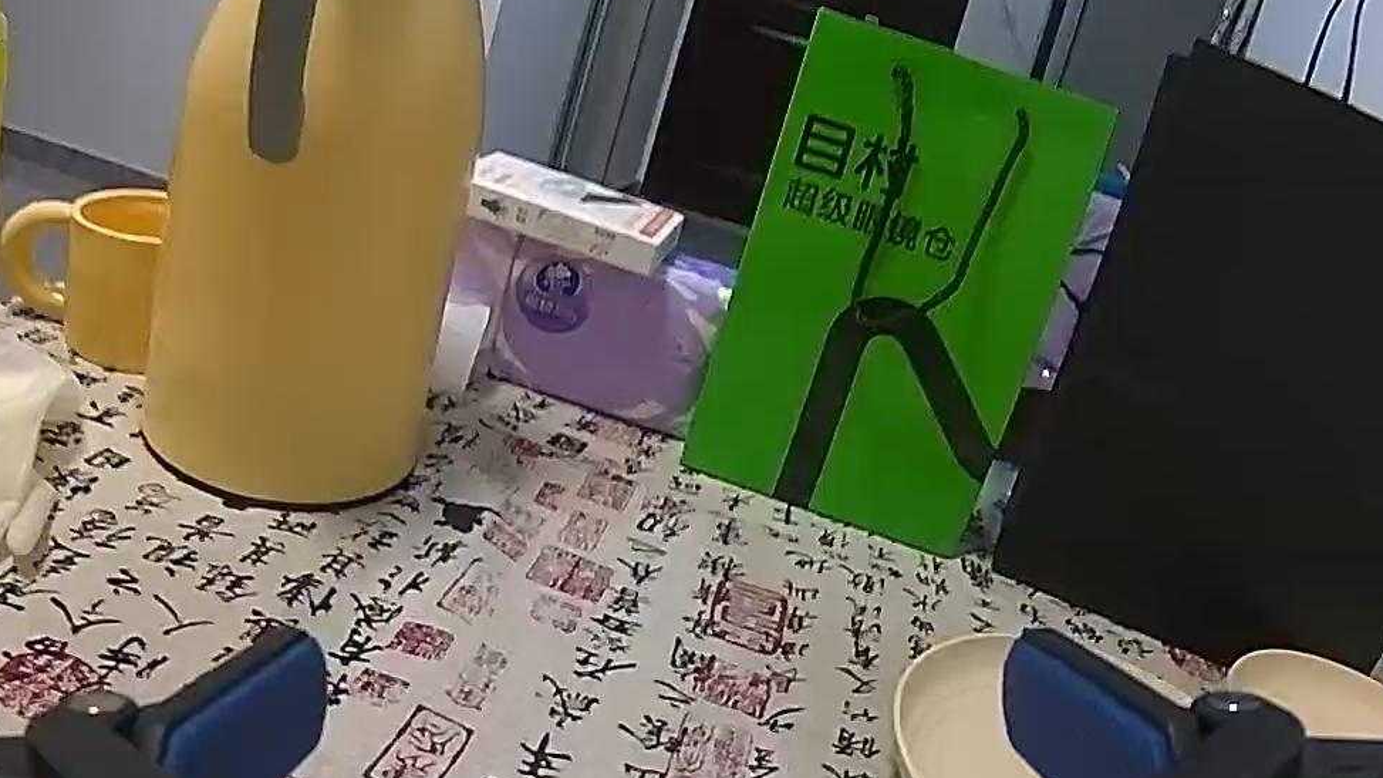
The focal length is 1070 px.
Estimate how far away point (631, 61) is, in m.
4.32
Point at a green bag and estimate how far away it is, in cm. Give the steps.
Pixel: (930, 185)
Edge pixels: (814, 509), (969, 62)
Apparent size = √((969 − 814)² + (509 − 62)²) = 473 px
True size ≈ 27.1 cm
Distance = focal length × true size / apparent size = 1070 × 27.1 / 473 = 61.3 cm
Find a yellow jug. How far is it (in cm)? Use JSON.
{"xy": [337, 70], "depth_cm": 39.8}
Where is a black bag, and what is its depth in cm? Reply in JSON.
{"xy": [1301, 346], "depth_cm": 51.8}
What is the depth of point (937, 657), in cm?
45.1
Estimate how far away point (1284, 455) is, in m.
0.53
